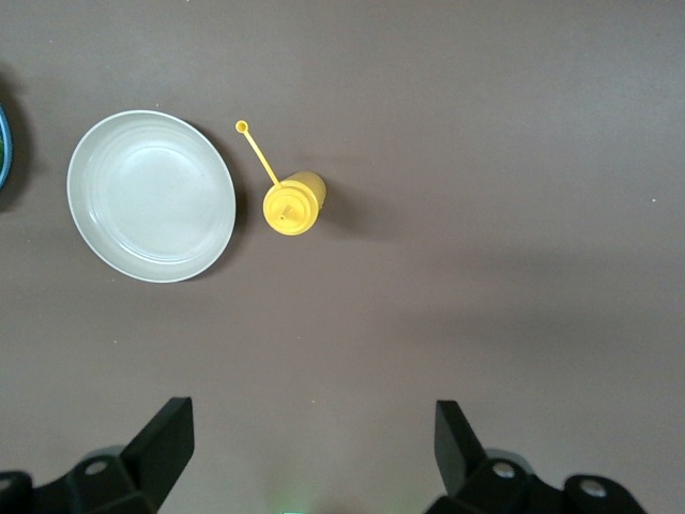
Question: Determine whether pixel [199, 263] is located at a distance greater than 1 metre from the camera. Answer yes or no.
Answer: No.

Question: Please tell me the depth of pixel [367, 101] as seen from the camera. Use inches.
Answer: Depth: 18.1 inches.

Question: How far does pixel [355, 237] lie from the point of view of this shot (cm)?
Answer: That's 49.8 centimetres.

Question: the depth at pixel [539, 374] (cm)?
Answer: 53.4 centimetres, roughly.

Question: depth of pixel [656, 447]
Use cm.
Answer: Looks like 55.3 centimetres.

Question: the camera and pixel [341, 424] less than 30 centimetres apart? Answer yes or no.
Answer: No.

